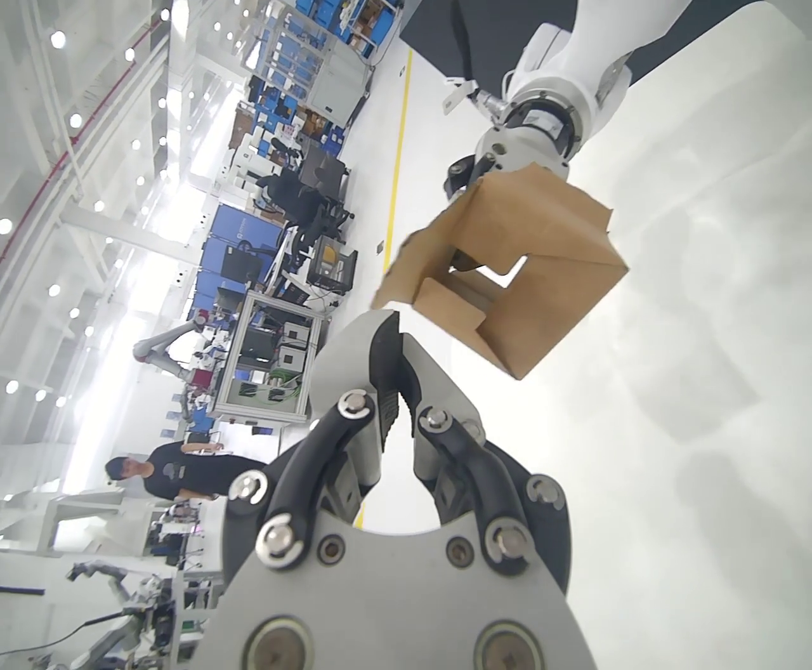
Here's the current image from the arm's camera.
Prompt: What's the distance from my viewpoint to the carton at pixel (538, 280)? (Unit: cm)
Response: It's 16.0 cm away.

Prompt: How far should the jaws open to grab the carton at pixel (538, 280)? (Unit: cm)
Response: 9.3 cm or so.

